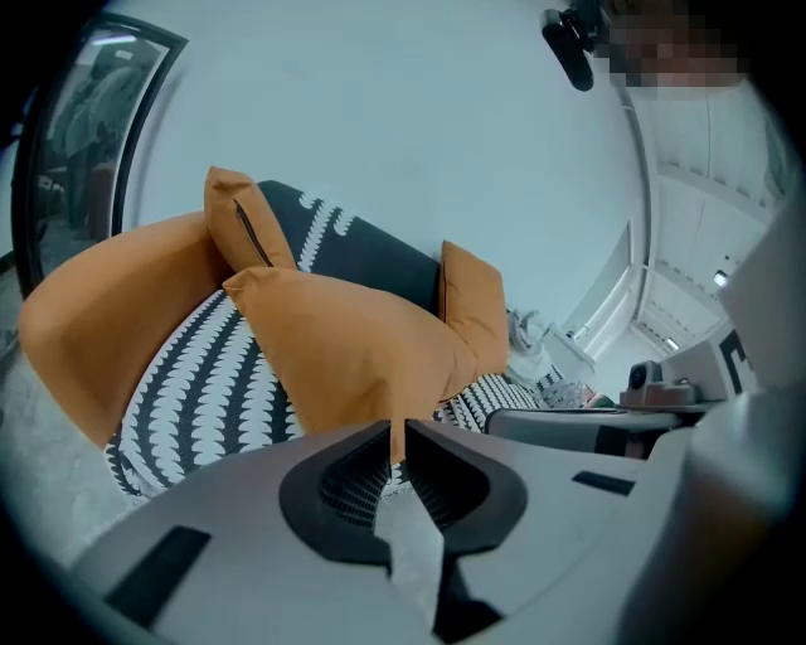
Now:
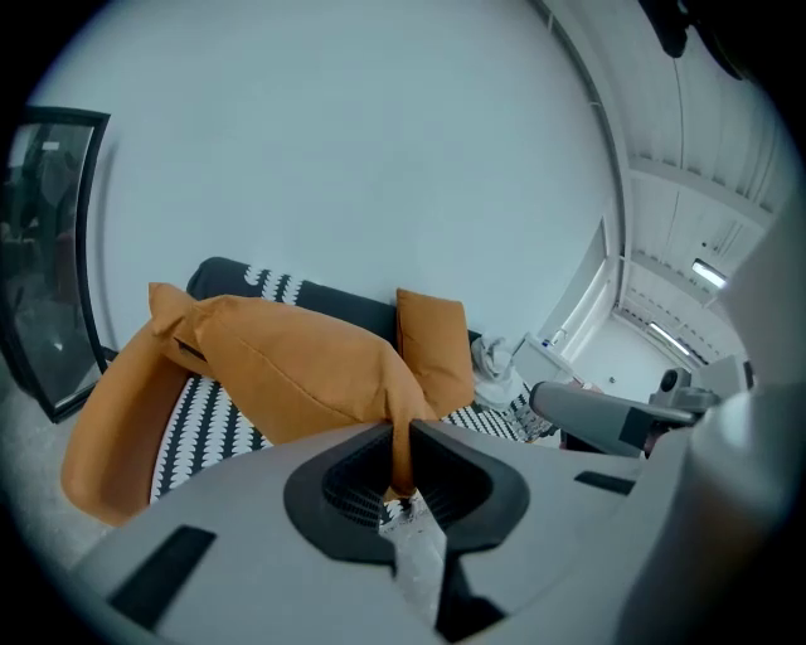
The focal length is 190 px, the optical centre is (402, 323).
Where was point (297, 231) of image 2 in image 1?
[357, 168]
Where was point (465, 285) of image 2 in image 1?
[503, 254]
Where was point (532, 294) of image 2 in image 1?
[561, 280]
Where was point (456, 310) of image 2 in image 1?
[495, 276]
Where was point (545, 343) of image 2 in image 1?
[570, 334]
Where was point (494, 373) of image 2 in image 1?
[527, 344]
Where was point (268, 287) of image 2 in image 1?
[319, 219]
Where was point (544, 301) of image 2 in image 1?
[571, 292]
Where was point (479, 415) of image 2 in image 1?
[509, 386]
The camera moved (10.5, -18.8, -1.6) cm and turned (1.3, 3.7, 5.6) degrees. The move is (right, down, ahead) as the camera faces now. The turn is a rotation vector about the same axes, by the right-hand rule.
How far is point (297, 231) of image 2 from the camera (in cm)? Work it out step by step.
In image 1: (357, 168)
Lens distortion: too large to triangulate
Depth ≈ 53.9 cm
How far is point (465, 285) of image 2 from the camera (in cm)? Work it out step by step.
In image 1: (503, 254)
Lens distortion: too large to triangulate
Depth ≈ 95.3 cm
